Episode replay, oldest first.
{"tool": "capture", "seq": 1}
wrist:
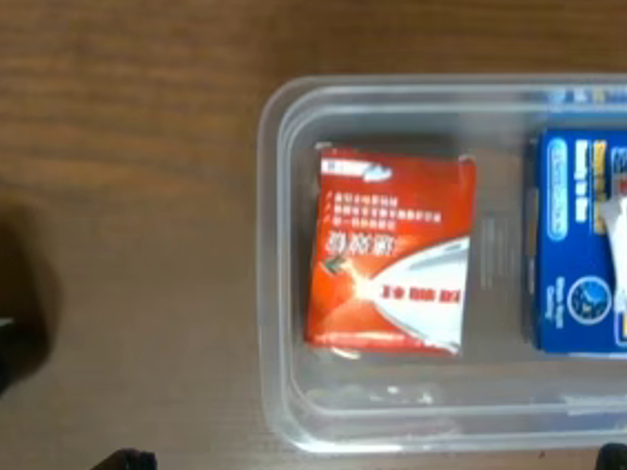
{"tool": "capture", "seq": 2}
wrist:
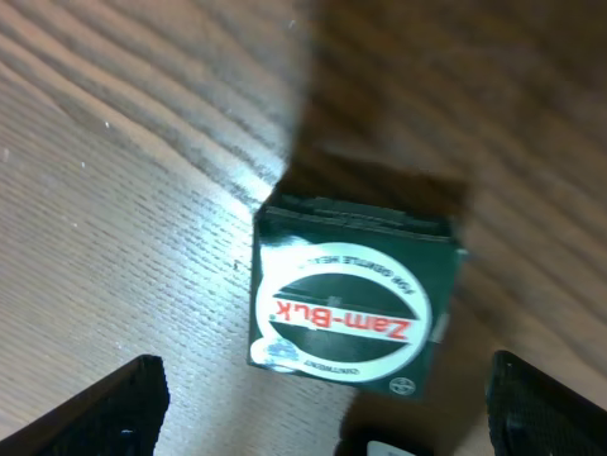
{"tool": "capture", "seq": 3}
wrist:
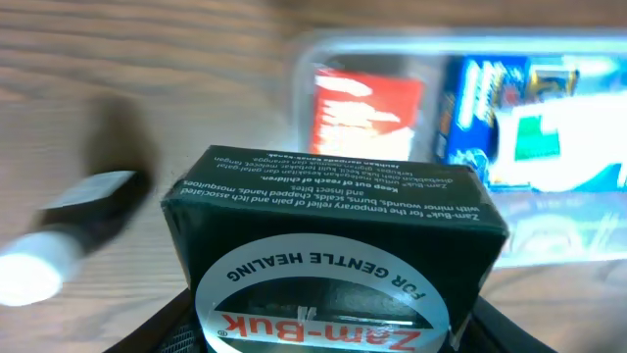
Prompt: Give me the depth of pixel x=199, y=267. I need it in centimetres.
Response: Around 6.5 centimetres

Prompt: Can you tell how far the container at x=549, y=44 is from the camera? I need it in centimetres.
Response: Around 24.8 centimetres

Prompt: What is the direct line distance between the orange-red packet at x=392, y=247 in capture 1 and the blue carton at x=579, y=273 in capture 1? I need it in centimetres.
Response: Around 8.7 centimetres

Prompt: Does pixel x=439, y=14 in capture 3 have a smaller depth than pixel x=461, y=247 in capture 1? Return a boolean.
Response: True

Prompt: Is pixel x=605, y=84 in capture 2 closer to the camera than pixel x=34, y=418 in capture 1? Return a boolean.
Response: True

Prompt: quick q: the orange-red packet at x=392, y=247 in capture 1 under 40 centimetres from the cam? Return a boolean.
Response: True

